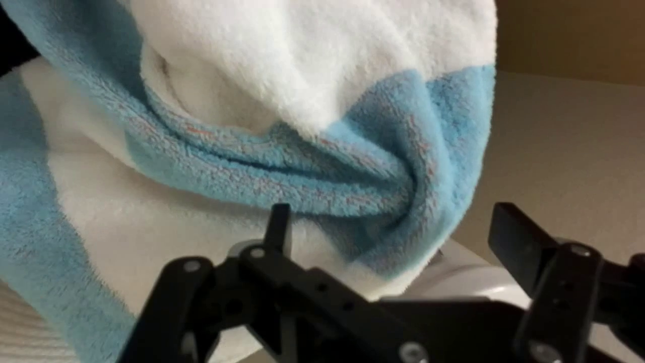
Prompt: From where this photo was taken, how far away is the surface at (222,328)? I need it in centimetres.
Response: 11.5 centimeters

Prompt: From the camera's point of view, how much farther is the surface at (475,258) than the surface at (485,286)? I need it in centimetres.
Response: 6.2 centimeters

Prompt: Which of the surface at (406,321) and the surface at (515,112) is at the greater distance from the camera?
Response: The surface at (515,112)

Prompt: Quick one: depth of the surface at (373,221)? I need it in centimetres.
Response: 16.9 centimeters

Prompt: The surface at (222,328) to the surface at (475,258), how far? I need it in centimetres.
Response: 37.5 centimeters

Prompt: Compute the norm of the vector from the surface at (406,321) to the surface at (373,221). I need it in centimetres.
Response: 8.2 centimeters

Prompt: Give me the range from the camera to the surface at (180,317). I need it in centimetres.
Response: 8.7 centimeters

